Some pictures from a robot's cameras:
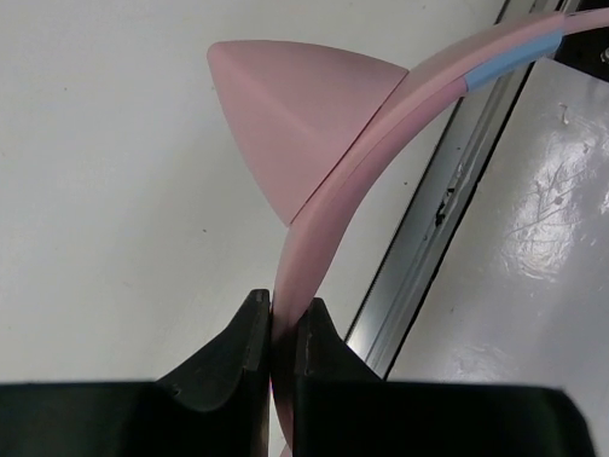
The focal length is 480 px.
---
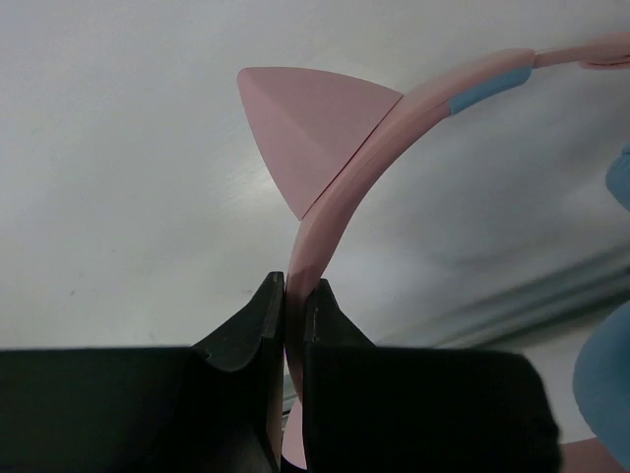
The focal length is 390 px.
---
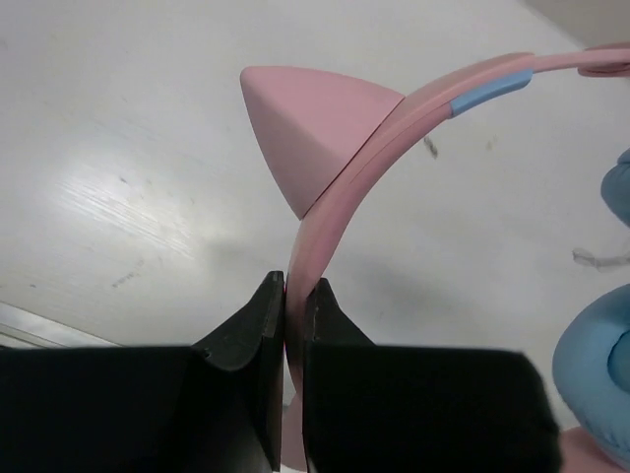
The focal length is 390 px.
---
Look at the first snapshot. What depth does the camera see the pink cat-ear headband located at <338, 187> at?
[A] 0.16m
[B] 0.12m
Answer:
B
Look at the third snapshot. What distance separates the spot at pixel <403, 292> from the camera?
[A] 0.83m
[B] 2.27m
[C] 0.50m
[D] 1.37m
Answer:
C
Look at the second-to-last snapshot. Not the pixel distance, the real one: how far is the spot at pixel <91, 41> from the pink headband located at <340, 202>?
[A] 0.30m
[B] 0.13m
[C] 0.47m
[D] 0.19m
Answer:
A
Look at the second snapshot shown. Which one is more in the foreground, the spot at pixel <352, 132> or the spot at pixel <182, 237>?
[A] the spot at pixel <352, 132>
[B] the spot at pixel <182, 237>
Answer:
A
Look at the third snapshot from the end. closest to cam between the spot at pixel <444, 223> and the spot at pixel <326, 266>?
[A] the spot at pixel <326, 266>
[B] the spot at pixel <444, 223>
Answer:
A
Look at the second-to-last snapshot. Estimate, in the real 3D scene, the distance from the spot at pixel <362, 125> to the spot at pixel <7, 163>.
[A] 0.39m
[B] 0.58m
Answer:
A
